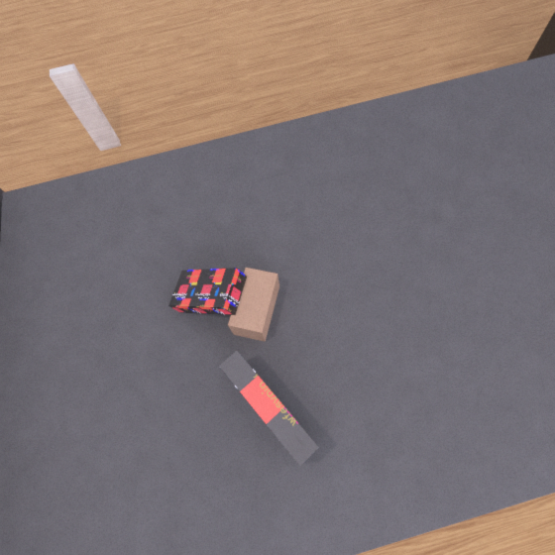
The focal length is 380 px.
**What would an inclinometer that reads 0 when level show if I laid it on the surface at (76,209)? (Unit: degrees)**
0

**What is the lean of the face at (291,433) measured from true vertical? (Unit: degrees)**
90

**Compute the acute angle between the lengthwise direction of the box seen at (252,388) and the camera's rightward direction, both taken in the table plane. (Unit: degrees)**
49

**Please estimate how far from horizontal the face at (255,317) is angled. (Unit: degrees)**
0

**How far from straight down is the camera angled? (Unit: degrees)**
24

